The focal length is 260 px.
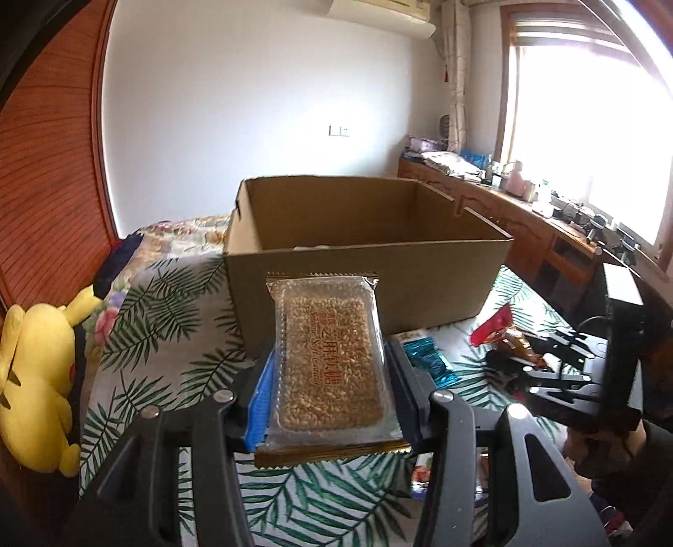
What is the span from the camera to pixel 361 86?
1.642 m

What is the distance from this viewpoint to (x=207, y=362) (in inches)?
9.14

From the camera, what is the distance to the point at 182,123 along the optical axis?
1389 millimetres

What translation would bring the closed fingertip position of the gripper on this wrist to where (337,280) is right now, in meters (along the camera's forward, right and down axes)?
(0.005, 0.002, -0.034)

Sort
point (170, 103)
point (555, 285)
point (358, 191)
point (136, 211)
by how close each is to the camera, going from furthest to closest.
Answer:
point (136, 211) → point (170, 103) → point (555, 285) → point (358, 191)

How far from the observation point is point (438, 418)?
0.070 meters

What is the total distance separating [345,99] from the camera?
1.680 meters

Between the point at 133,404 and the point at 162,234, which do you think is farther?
the point at 162,234

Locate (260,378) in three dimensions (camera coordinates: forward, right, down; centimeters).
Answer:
(8.7, -2.7, 3.6)

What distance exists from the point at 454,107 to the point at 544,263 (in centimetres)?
140.3

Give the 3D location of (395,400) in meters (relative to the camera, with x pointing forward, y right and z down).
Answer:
(0.091, 0.023, 0.047)

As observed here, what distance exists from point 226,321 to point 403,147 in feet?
7.478

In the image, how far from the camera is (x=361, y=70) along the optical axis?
1556 millimetres

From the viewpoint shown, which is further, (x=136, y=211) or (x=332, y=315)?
(x=136, y=211)

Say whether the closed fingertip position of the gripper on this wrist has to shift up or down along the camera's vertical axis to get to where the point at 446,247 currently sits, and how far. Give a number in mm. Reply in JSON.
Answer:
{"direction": "up", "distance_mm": 64}

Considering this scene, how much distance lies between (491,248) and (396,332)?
142 millimetres

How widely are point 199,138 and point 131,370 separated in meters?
1.899

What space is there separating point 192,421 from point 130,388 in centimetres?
21.5

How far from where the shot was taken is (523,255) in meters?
1.129

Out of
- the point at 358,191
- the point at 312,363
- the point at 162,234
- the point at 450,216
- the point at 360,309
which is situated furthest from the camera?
the point at 162,234

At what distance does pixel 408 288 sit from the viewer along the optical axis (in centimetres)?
23.9

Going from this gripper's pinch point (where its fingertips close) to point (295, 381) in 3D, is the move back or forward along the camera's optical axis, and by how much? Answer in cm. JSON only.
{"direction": "back", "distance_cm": 3.3}

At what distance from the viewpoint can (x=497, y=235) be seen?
27.1 cm

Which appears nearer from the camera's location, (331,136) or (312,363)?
(312,363)

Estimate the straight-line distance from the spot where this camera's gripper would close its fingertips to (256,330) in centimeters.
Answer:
11.4

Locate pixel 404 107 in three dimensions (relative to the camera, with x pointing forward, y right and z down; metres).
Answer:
(1.825, 0.607, -1.494)

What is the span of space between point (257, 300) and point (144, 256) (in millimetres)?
856
